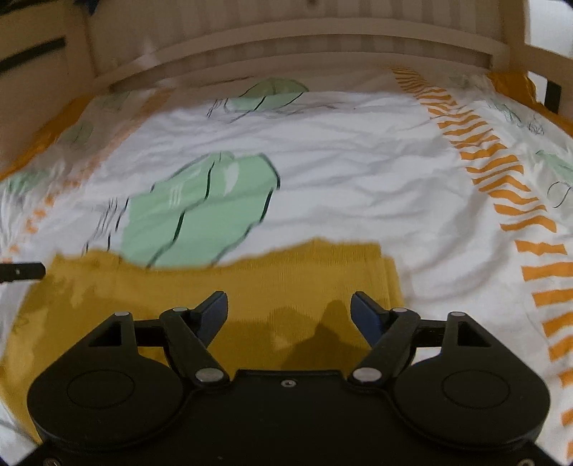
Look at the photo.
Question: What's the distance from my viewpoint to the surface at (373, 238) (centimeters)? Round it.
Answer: Close to 22 centimeters.

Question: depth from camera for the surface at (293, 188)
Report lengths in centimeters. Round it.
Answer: The depth is 29 centimeters.

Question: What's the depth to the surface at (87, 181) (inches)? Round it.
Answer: 17 inches, roughly.

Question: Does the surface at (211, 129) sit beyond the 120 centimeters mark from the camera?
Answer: no

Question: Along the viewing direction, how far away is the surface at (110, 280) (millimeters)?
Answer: Around 232 millimeters.

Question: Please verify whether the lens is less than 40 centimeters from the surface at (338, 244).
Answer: yes

